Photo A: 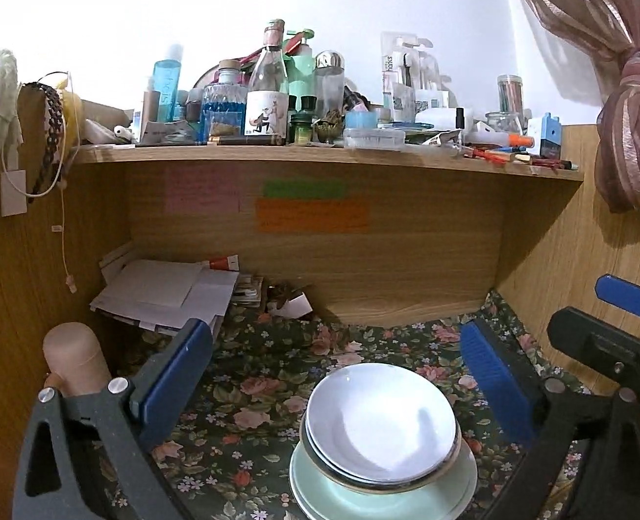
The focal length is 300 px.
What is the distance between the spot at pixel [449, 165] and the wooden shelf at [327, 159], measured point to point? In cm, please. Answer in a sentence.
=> As the crow flies, the spot at pixel [449, 165] to the wooden shelf at [327, 159] is 14.3 centimetres.
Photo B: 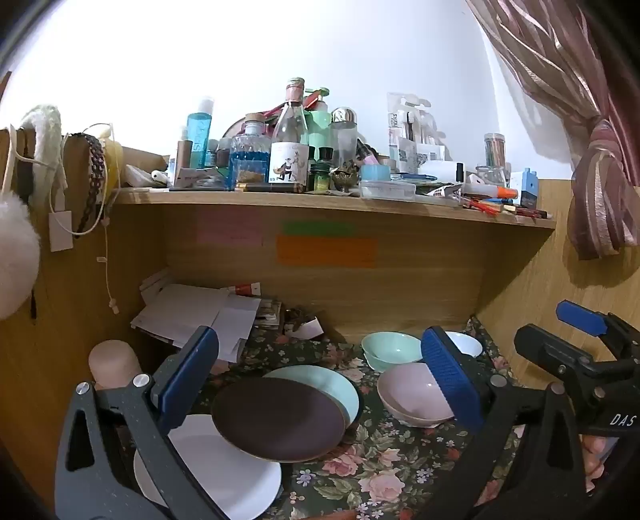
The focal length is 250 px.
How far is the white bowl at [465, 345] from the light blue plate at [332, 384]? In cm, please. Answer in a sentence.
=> Between the white bowl at [465, 345] and the light blue plate at [332, 384], the distance is 34.6 centimetres.
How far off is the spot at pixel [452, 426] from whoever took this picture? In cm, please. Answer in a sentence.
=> The scene depth at the spot at pixel [452, 426] is 28.9 centimetres.
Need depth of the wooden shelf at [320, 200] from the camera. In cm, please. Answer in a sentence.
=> The wooden shelf at [320, 200] sits 27.4 centimetres from the camera.
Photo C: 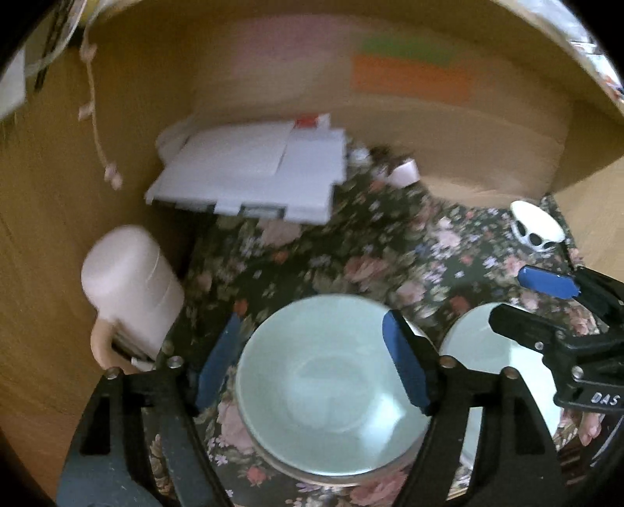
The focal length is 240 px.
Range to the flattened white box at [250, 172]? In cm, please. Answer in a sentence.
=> From where the picture was taken, the flattened white box at [250, 172] is about 22.9 centimetres away.
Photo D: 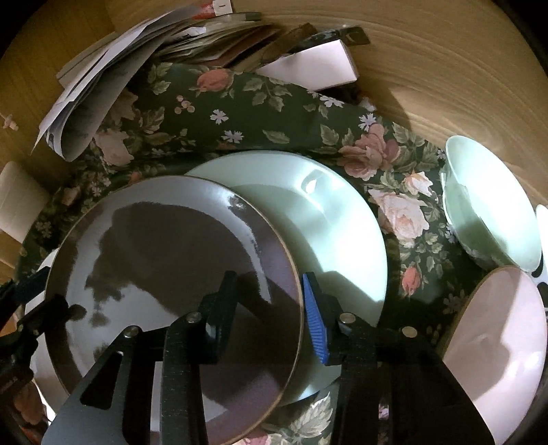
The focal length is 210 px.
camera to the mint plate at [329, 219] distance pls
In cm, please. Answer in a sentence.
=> Measured from the camera, the mint plate at [329, 219] is 14.5 centimetres away.
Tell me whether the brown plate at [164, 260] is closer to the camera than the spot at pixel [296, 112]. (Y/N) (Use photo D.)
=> N
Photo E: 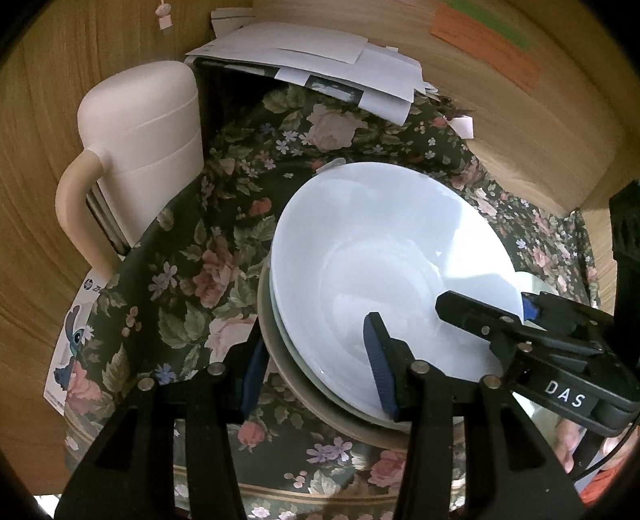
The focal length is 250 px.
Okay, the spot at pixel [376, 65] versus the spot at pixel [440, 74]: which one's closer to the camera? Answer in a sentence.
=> From the camera's viewpoint, the closer of the spot at pixel [376, 65] and the spot at pixel [440, 74] is the spot at pixel [376, 65].
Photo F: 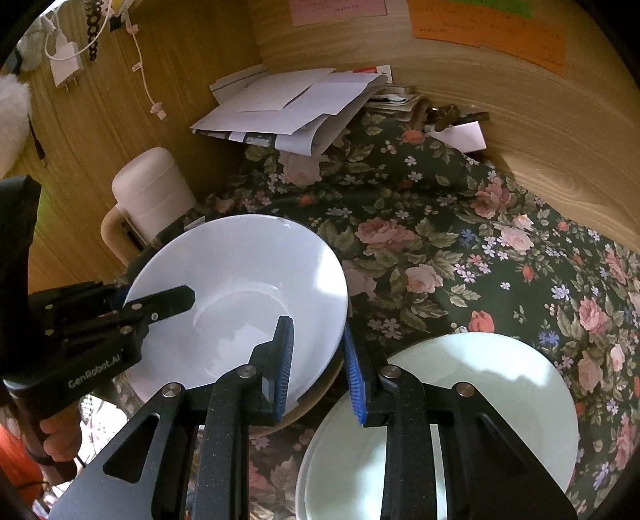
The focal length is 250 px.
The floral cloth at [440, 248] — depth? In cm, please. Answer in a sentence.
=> From where the picture was taken, the floral cloth at [440, 248] is about 22.6 centimetres away.
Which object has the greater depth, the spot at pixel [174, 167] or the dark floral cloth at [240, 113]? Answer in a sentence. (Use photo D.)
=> Between the spot at pixel [174, 167] and the dark floral cloth at [240, 113], the more distant from the lens is the spot at pixel [174, 167].
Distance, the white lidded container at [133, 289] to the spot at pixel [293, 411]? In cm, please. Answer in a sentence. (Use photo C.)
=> Going straight from the white lidded container at [133, 289] to the spot at pixel [293, 411] covers 16.1 centimetres.
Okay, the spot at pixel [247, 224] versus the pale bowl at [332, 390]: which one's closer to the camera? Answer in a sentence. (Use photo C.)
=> Between the spot at pixel [247, 224] and the pale bowl at [332, 390], the one more in the foreground is the pale bowl at [332, 390].
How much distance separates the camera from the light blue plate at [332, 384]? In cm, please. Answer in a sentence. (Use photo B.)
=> Seen from the camera, the light blue plate at [332, 384] lies at a depth of 41.8 centimetres.
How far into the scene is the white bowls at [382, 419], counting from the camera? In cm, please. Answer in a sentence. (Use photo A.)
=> Looking through the camera, the white bowls at [382, 419] are about 29.6 centimetres away.
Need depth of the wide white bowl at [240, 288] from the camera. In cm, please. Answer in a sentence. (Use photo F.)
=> The wide white bowl at [240, 288] is at a depth of 17.8 centimetres.
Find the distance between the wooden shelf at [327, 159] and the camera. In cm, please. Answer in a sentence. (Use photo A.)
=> Judging by eye, the wooden shelf at [327, 159] is 30.3 centimetres from the camera.
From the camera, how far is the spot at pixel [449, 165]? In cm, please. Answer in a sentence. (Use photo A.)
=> The spot at pixel [449, 165] is at a depth of 31.2 centimetres.
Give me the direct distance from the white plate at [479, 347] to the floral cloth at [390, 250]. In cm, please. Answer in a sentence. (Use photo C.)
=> A straight line from the white plate at [479, 347] to the floral cloth at [390, 250] would be 18.4 centimetres long.
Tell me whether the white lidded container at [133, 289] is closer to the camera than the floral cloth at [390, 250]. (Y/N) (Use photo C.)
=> Y
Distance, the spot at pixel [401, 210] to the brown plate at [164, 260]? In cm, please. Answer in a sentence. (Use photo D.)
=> A straight line from the spot at pixel [401, 210] to the brown plate at [164, 260] would be 18.8 centimetres long.
